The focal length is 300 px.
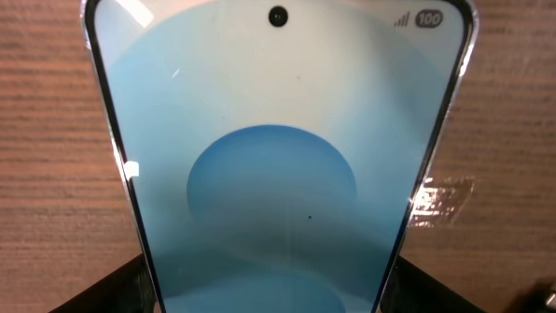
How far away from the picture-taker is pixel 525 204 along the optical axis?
8.7 cm

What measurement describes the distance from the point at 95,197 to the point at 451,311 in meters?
0.091

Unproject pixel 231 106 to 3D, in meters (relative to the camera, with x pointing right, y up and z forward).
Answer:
(-0.009, 0.010, 0.061)

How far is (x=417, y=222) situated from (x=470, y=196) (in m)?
0.016

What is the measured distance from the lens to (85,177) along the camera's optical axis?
0.078 m

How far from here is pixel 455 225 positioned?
0.091m

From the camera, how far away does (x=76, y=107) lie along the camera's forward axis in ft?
0.226

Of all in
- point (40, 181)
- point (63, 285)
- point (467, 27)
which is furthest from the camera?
point (63, 285)

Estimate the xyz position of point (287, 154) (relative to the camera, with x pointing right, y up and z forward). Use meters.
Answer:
(0.002, 0.000, 0.067)

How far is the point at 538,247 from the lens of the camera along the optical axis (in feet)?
0.316

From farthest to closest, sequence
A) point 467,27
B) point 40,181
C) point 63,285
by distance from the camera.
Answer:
point 63,285, point 40,181, point 467,27

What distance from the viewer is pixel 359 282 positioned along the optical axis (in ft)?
0.282

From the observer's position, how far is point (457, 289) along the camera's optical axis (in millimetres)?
106

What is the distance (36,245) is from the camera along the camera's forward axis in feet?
0.297

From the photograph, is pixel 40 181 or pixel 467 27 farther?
pixel 40 181

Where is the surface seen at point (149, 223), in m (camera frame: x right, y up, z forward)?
(-0.033, -0.017, 0.076)

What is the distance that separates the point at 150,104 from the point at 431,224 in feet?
0.273

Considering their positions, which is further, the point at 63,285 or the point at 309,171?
the point at 63,285

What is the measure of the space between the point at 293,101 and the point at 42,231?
85 millimetres

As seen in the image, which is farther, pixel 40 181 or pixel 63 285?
pixel 63 285

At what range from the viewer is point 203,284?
8.7 centimetres

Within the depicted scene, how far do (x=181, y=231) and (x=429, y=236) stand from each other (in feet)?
0.240

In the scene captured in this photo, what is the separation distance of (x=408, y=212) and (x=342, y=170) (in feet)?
0.071
